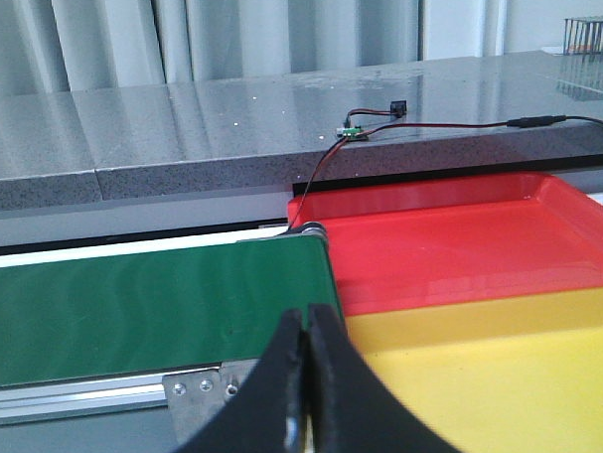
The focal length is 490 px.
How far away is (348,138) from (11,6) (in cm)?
100.9

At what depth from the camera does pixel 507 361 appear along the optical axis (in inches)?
14.38

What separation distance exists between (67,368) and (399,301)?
23.7cm

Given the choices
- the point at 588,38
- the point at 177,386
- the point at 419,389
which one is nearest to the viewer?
the point at 177,386

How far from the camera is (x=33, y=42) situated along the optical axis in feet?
3.745

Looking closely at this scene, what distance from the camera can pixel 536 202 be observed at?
59.7cm

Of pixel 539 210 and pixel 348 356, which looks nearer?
pixel 348 356

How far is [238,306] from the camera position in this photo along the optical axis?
33.8 cm

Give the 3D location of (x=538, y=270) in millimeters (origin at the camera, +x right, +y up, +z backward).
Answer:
(225, -42, -469)

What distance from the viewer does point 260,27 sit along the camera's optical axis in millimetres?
1211

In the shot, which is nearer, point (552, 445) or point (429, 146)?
point (552, 445)

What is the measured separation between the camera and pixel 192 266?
39.1cm

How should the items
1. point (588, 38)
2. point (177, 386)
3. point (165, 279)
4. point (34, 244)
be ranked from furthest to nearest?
point (588, 38)
point (34, 244)
point (165, 279)
point (177, 386)

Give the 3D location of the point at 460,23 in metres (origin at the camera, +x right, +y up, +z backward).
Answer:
(0.370, 0.473, -1.134)

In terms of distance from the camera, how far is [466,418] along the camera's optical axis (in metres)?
0.322

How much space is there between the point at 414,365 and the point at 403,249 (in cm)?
17.6

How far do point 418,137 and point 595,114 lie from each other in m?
0.230

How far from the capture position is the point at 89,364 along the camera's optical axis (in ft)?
0.978

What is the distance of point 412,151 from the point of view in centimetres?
56.6

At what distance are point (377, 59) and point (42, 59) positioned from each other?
809mm

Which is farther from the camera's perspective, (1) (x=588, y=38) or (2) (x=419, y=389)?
(1) (x=588, y=38)

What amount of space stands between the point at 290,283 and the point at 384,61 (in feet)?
3.301

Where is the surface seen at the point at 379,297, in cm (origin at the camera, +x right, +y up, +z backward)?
(7.2, -6.5, -45.0)
